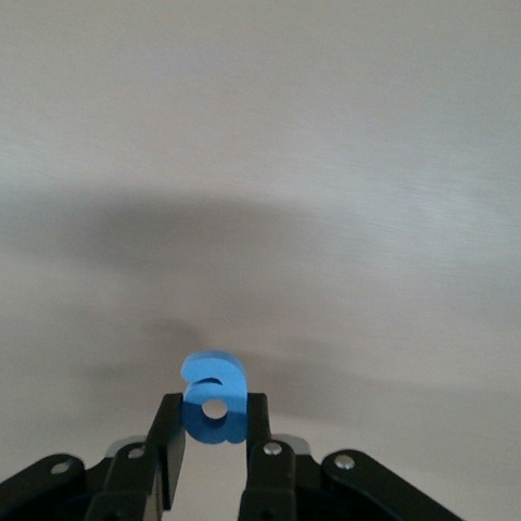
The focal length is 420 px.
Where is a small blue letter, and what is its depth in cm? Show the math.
Position in the image: (214, 397)
Edge pixels: (214, 351), (214, 444)
Apparent size = 444 - 351 = 93 px
Real size ≈ 3.2 cm
Depth = focal length * real size / apparent size = 420 * 3.2 / 93 = 14.5 cm
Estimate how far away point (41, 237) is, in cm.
20.7
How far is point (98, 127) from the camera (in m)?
0.20
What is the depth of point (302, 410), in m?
0.21
